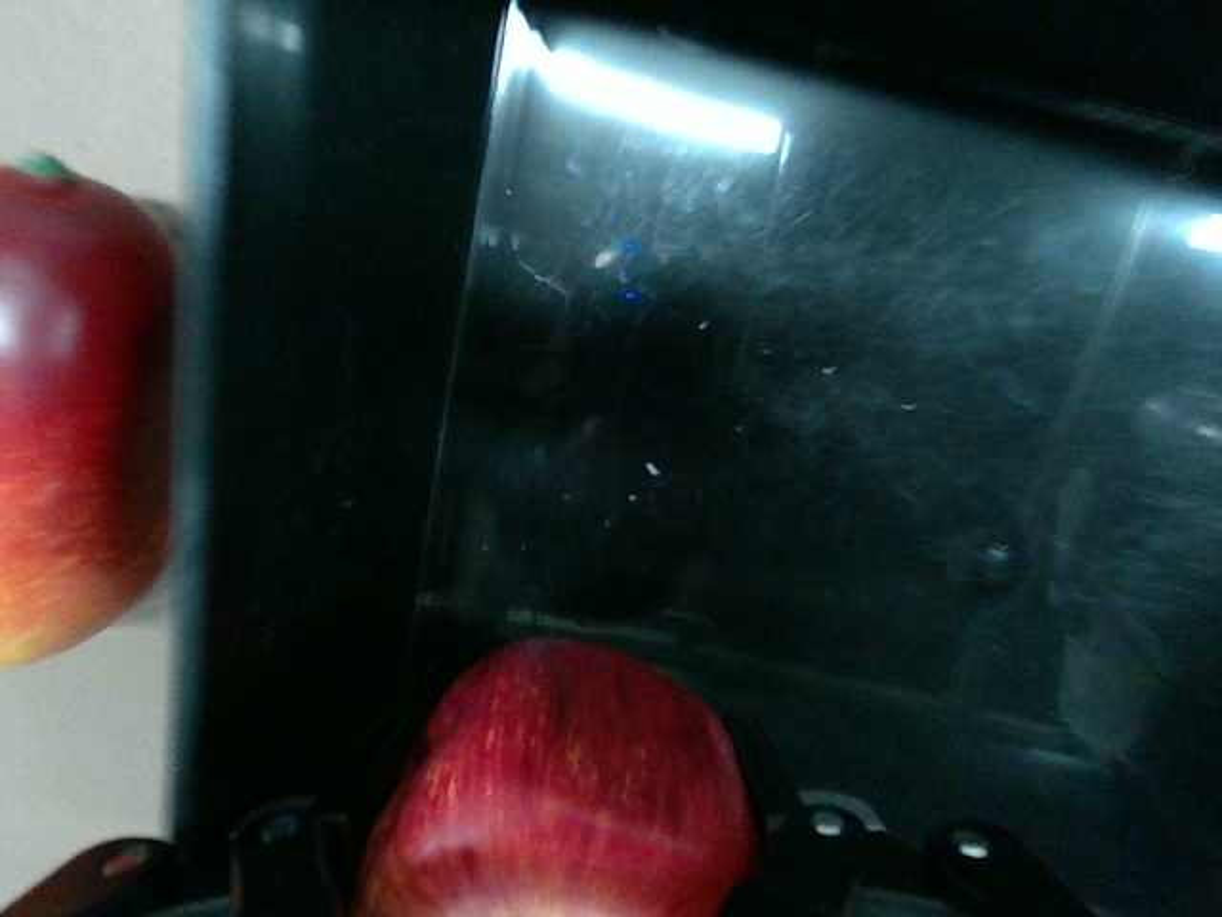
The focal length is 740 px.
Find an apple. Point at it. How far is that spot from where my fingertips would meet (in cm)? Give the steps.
Where the fingertips would meet: at (570, 746), depth ≈ 16.4 cm
Apple: at (569, 788), depth ≈ 10.7 cm
Forward = object depth − fingertip depth = 10.7 − 16.4 = -5.7 cm
Right of the fingertips ≈ 0.4 cm
Down from the fingertips ≈ -1.6 cm
Total distance = √(forward² + right² + down²) = √((-5.7)² + 0.4² + (-1.6)²) = 5.9 cm
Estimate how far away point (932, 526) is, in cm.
19.7
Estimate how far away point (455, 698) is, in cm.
13.2
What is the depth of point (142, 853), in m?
0.104
